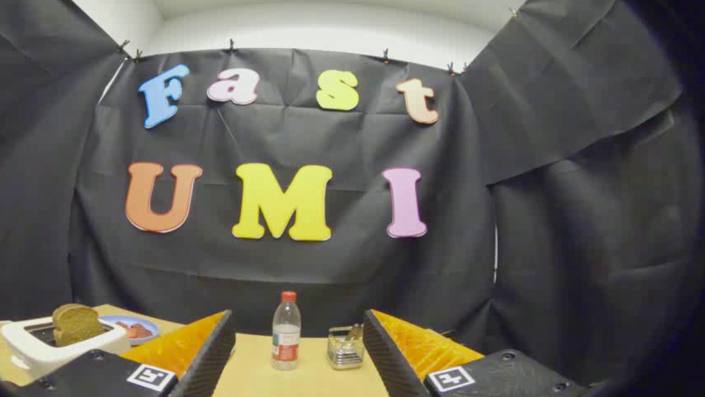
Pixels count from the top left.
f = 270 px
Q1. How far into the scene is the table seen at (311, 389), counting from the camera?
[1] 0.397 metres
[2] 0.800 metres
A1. 1

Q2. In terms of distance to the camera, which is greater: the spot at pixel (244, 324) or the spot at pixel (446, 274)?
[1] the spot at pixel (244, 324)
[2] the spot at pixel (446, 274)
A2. 2

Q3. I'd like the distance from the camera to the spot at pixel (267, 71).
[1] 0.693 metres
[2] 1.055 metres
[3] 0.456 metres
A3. 2

